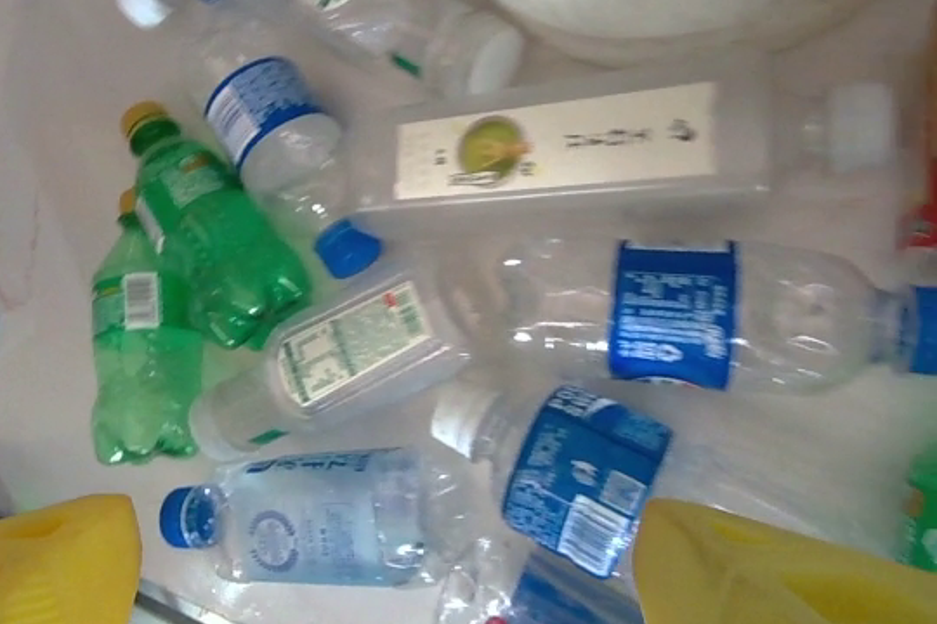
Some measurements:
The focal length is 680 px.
from the camera's view, the blue-labelled bottle near (x=582, y=479) is, relative to the blue cap near (x=188, y=517), on the right.
Horizontal move in the image needed to bring the blue-labelled bottle near (x=582, y=479) to the white-labelled bottle near (x=347, y=357): left.
In this photo, the way the cream label must go, left or right, to reach the white-labelled bottle near (x=347, y=357) is left.
Pushing the blue cap near (x=188, y=517) to the blue-labelled bottle near (x=582, y=479) moves it, in depth from the camera, closer
Sliding the blue cap near (x=188, y=517) over to the white-labelled bottle near (x=347, y=357) would move it in the image in this vertical direction: up.
The way the blue cap near (x=188, y=517) must go, vertically in the frame, to land at the cream label is up.
Vertical direction in the photo, the blue-labelled bottle near (x=582, y=479) to the white-labelled bottle near (x=347, y=357): up.
